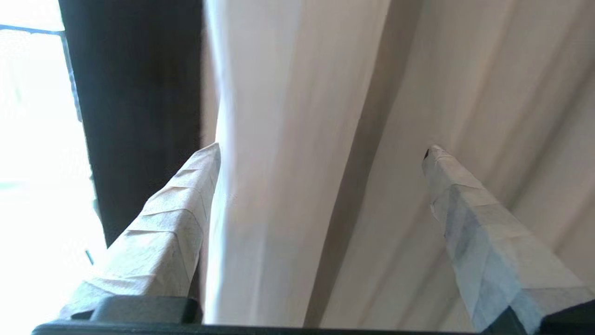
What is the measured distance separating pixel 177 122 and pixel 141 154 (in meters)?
0.06

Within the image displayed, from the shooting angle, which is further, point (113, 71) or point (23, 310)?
point (23, 310)

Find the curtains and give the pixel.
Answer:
(298, 162)

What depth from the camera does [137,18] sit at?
30.2 cm

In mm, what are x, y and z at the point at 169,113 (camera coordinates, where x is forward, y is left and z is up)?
(358, 157, 71)

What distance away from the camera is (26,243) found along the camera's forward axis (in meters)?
1.24

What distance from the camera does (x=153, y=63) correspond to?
0.33 meters

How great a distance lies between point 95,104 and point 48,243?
1.30 metres

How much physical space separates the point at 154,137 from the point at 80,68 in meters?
0.10

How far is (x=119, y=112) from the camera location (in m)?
0.34

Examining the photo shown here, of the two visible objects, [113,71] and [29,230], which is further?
[29,230]

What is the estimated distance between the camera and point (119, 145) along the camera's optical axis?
35.6 centimetres

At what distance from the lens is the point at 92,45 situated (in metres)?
0.30

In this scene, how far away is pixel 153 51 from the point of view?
1.059 feet

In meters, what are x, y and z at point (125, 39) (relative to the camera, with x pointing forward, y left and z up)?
(0.308, 0.181, 0.138)

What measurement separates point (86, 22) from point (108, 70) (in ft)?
0.15

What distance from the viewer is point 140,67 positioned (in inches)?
12.83
